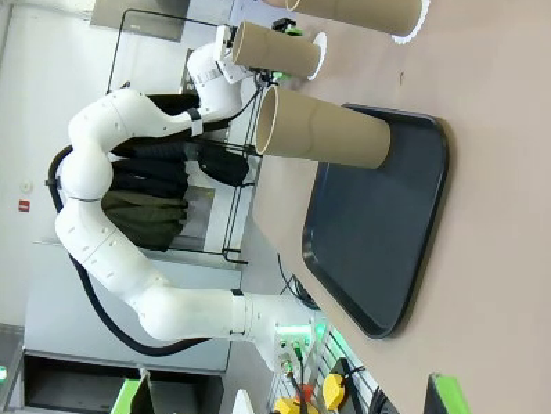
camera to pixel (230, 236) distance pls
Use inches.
183.6 inches
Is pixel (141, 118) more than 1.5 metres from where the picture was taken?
no
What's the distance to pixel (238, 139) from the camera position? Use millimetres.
4473 millimetres
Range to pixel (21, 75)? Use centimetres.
381.2 centimetres
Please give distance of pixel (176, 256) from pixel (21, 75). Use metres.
2.128 metres
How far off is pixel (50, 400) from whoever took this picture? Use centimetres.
479.3 centimetres
